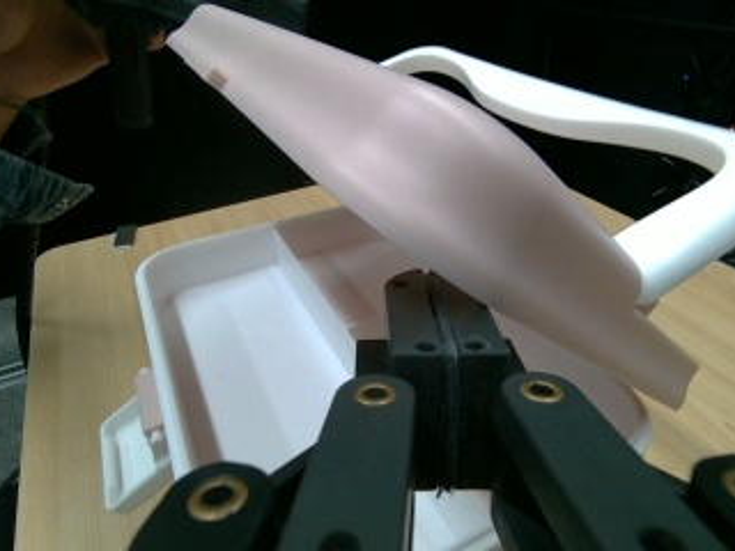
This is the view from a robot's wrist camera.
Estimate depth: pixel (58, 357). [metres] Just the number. 0.405
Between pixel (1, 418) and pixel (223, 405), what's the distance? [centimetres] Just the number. 131.3
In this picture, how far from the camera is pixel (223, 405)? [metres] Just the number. 0.219
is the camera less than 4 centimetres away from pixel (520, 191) No
